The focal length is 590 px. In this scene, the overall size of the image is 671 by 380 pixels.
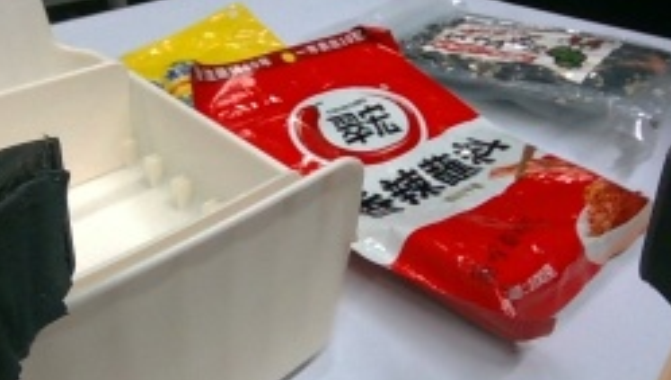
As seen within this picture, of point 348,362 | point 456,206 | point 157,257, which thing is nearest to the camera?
point 157,257

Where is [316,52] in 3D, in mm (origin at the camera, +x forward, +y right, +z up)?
(361, -12, 86)

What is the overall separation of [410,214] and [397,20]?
0.946 ft

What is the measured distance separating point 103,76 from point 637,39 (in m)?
0.457

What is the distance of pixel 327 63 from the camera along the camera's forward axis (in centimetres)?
35.9

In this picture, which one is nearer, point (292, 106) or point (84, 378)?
point (84, 378)

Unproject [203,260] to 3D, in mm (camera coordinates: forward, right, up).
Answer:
(132, -30, -16)

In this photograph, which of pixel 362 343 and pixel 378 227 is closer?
pixel 362 343

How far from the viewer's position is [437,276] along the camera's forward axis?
231 millimetres

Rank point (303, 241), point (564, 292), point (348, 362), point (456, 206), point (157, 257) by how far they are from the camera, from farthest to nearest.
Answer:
point (456, 206), point (564, 292), point (348, 362), point (303, 241), point (157, 257)

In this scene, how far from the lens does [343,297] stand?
0.243 m

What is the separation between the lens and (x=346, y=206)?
0.170 meters

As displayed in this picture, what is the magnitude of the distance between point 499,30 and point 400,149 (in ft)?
0.641

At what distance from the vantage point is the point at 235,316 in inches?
6.14

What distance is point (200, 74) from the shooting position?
310 mm

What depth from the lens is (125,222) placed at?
268 millimetres

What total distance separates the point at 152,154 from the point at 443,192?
0.146 m

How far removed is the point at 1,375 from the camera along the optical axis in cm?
6.9

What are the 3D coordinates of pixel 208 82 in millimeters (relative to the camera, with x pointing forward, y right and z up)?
(311, -69, 58)

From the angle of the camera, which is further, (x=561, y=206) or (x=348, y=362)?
(x=561, y=206)

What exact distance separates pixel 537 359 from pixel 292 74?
202 millimetres

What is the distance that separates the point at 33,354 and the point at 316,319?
0.330 feet

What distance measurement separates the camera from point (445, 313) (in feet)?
0.788
